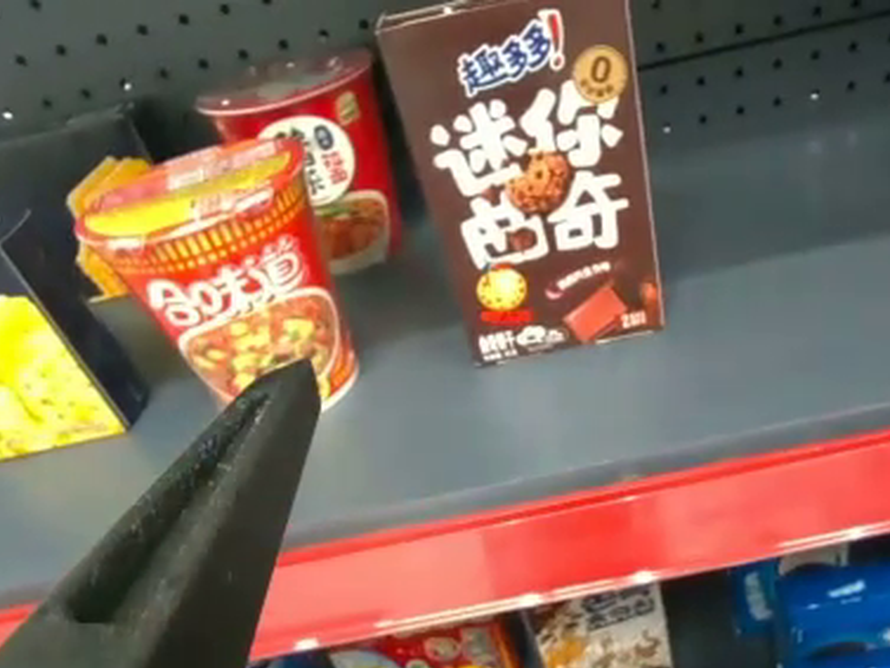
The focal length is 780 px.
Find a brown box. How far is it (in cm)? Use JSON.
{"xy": [513, 69], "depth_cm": 27.7}
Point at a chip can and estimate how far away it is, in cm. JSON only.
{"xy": [204, 234], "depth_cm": 28.2}
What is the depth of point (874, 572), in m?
0.56
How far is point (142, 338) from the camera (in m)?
0.43
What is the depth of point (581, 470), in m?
0.30
